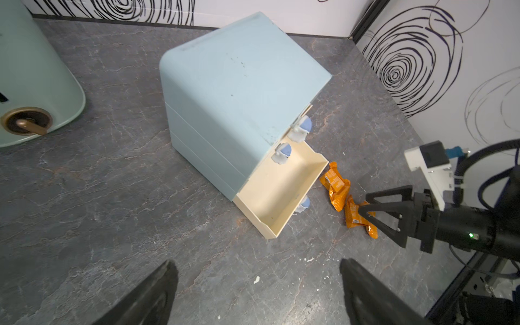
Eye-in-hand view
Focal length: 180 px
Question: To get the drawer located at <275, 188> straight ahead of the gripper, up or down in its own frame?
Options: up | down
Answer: down

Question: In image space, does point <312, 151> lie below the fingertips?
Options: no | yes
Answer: no

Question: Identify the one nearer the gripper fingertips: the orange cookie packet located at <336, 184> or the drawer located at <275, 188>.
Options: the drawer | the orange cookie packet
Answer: the drawer

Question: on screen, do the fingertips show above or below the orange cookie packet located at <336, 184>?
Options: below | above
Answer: below

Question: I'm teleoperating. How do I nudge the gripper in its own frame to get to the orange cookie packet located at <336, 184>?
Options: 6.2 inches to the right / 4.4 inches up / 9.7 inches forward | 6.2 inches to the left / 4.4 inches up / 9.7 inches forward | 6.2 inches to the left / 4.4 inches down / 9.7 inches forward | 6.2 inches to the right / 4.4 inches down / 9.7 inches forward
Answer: 6.2 inches to the right / 4.4 inches down / 9.7 inches forward

